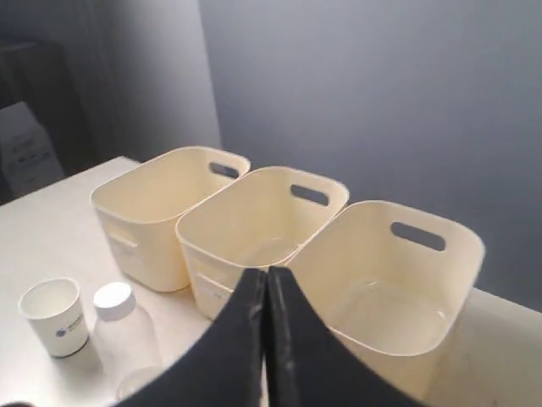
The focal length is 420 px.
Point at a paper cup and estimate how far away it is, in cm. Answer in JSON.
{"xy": [69, 330], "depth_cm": 53.2}
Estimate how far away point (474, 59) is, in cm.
76.2
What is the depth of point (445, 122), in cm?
84.5
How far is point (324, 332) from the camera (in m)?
0.08
